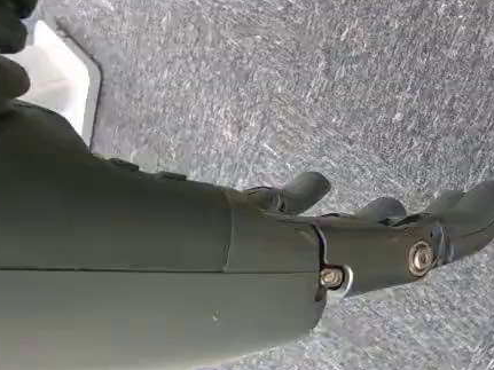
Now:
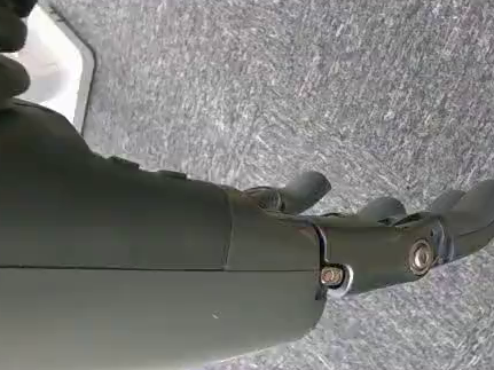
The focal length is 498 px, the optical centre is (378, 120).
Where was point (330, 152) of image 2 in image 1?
[339, 158]
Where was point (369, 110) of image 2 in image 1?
[377, 113]
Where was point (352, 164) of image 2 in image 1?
[361, 168]
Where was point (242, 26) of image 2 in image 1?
[247, 35]
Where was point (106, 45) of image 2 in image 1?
[111, 59]
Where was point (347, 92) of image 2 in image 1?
[354, 96]
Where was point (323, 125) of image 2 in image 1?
[331, 130]
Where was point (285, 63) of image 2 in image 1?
[291, 69]
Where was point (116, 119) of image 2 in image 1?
[124, 133]
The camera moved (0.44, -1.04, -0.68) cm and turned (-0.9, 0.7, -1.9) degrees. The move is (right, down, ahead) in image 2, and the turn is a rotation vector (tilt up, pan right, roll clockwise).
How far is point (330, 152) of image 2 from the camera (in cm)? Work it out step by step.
In image 1: (339, 158)
Lens distortion: small
Corrected for the turn = (339, 158) rotated by (0.9, -0.7, 1.9) degrees = (332, 149)
Disparity in y = 149 - 152 = -3 px, too small to triangulate
Depth: about 108.5 cm
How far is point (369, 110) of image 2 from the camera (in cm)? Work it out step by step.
In image 1: (377, 113)
Lens distortion: small
Corrected for the turn = (377, 113) rotated by (0.9, -0.7, 1.9) degrees = (371, 105)
Disparity in y = 105 - 110 = -5 px, too small to triangulate
Depth: about 101.6 cm
